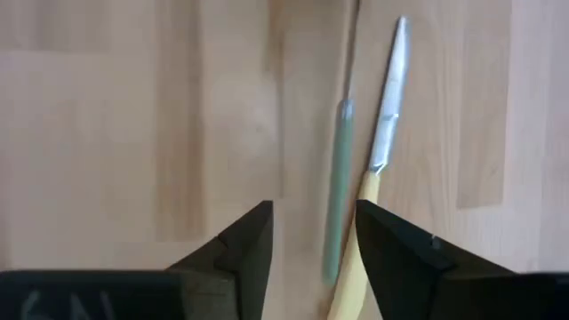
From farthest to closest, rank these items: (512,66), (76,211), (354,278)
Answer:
(512,66) → (354,278) → (76,211)

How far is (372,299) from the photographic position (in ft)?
0.701

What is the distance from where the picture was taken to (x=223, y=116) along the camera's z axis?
0.554 feet

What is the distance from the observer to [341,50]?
0.187 meters

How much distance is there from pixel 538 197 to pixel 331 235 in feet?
0.671

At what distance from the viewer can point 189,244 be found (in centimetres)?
17.1

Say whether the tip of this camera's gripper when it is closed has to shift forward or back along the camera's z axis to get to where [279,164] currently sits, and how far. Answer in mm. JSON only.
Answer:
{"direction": "forward", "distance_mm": 73}

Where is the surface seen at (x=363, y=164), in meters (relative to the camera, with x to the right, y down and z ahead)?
(0.054, 0.002, 0.200)

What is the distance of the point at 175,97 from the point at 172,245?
3.36 inches

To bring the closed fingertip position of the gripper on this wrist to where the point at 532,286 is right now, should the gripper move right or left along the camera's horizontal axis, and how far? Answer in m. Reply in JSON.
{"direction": "right", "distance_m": 0.022}

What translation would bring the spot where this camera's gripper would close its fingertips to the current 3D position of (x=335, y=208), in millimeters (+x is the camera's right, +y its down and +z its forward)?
(23, 13, 88)

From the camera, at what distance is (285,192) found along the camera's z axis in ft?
0.607

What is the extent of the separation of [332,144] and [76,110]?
0.146m

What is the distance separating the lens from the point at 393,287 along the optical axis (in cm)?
7.6

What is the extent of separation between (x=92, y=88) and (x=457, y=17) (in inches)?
9.68

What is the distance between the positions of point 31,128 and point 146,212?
0.069 m

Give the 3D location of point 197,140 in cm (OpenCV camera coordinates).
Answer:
(-5.1, -1.2, 16.6)

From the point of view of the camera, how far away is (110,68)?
149mm

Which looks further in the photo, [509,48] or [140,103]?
[509,48]

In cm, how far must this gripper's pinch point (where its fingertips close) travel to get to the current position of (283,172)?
7.6

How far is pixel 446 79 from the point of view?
21.5cm

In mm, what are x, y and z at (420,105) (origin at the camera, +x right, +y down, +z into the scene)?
(99, -41, 210)

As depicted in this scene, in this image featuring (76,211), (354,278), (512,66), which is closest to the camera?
(76,211)

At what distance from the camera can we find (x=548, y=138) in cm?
25.3

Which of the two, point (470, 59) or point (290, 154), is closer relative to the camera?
point (290, 154)

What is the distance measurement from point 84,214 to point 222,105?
0.095 meters

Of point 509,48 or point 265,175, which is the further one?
point 509,48
